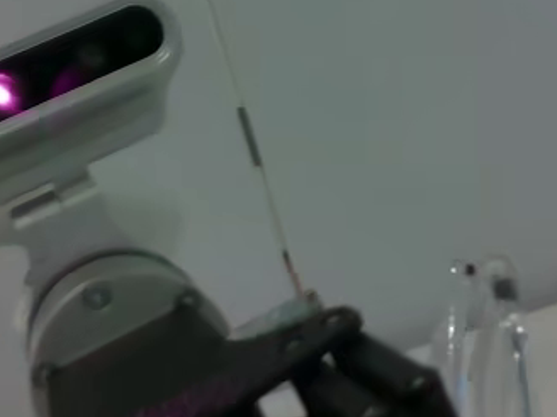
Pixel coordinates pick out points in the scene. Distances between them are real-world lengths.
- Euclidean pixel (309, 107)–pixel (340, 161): 4 centimeters
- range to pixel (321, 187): 71 centimeters
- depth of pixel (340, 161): 71 centimeters
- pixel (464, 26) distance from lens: 69 centimeters
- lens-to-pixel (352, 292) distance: 73 centimeters
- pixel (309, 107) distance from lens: 69 centimeters
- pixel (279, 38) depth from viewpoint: 68 centimeters
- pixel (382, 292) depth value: 74 centimeters
